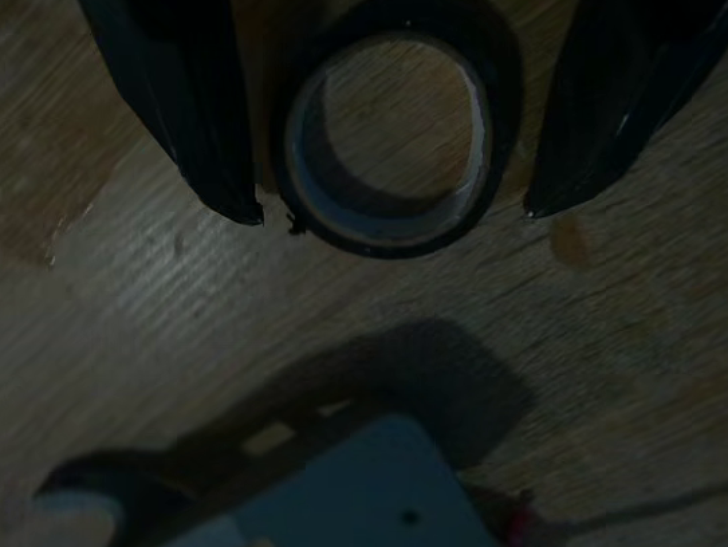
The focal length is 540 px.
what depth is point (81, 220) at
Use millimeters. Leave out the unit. 114
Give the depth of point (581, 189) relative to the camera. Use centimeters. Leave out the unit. 9.1
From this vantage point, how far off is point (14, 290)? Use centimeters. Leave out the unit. 12.0
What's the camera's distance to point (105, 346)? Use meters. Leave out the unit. 0.125
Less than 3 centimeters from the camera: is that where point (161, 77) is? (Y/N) N.
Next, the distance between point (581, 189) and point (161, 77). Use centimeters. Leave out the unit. 6.7
